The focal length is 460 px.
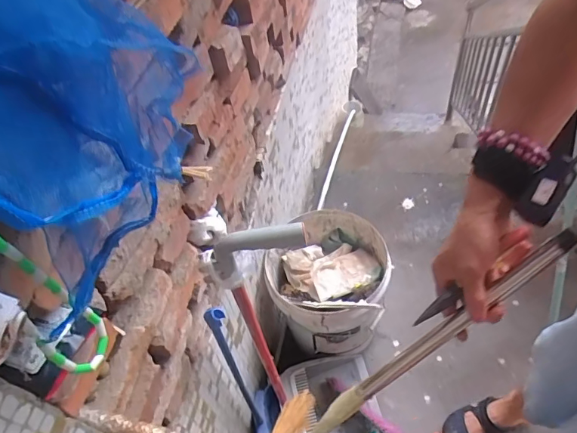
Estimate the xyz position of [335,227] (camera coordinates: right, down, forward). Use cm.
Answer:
(13.8, 3.3, 132.4)

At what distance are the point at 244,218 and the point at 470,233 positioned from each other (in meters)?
0.669

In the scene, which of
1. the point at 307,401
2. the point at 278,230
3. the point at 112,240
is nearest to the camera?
the point at 112,240

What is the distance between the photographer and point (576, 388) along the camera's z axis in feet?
2.323

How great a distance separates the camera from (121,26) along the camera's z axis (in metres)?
0.336

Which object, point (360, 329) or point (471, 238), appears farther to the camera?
point (360, 329)

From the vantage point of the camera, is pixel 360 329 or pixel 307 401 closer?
pixel 307 401

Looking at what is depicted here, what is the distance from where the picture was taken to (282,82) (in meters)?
1.298

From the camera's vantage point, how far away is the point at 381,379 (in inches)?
21.71

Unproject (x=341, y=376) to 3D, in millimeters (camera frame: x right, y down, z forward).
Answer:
(154, 461, 1300)

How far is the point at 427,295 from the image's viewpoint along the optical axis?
1.420 metres

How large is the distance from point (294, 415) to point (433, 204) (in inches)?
39.35

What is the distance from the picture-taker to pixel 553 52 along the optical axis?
436 millimetres

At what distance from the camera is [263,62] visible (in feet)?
3.657

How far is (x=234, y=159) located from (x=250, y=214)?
0.562 feet

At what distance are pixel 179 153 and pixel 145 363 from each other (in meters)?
0.427

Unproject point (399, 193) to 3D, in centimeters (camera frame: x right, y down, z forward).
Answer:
(43.8, -8.9, 179.0)

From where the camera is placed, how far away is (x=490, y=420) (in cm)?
114.8

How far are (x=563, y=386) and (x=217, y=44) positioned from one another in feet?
2.752

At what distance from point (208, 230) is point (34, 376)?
42.5 cm

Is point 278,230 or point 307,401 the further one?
point 307,401

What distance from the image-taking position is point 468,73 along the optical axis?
2.370m

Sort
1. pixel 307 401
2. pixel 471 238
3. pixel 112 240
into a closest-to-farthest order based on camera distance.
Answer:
pixel 112 240 → pixel 471 238 → pixel 307 401
